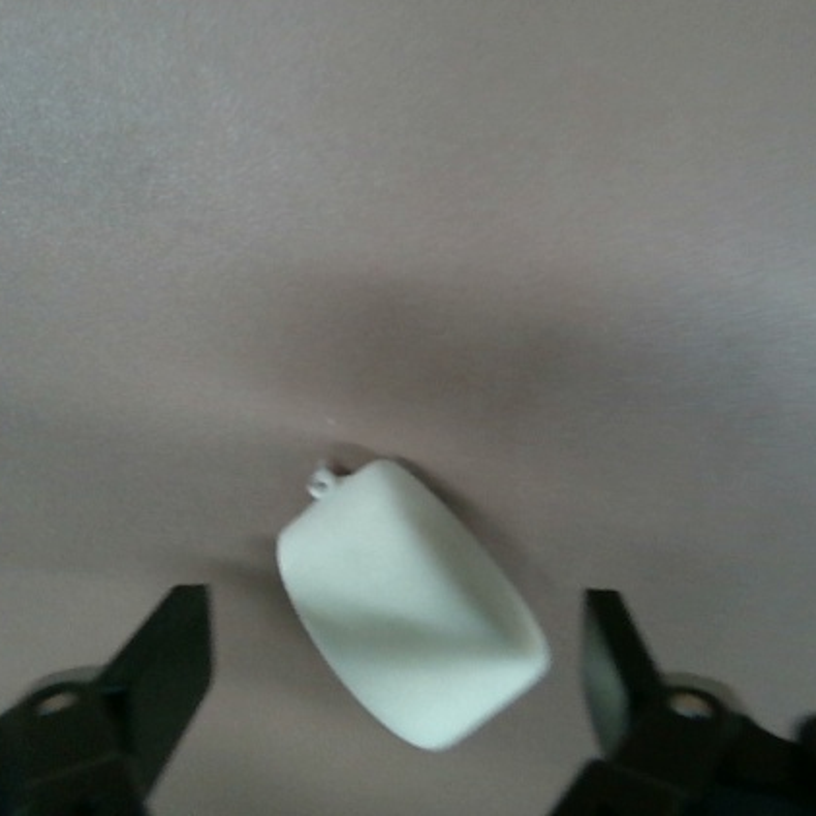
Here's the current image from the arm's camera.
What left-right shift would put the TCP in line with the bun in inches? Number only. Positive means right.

0.2

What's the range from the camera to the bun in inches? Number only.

6.2

